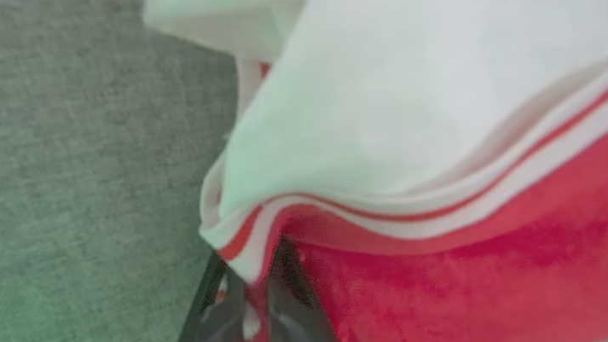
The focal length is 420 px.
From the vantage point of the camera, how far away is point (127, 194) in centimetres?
8.5

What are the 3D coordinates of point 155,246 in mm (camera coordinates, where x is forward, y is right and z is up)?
(89, -33, -17)

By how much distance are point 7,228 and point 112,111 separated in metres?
0.033

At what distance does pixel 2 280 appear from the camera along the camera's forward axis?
0.080 metres

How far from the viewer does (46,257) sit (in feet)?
0.269

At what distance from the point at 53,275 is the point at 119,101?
0.133 feet

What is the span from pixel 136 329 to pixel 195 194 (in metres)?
0.035

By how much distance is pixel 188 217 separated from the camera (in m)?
0.090

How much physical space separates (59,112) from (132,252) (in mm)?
33

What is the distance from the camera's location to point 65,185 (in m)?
0.081

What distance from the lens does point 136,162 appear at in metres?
0.084

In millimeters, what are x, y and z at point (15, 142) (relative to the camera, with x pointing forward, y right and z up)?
(76, -57, 6)

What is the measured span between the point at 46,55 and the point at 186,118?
29 mm

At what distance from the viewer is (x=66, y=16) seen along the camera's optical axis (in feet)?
0.246

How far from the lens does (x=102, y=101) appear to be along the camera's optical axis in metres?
0.080

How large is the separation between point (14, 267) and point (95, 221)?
2.0cm

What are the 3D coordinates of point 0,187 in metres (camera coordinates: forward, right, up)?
(0.077, -0.061, -0.003)

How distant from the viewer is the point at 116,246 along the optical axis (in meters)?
0.086
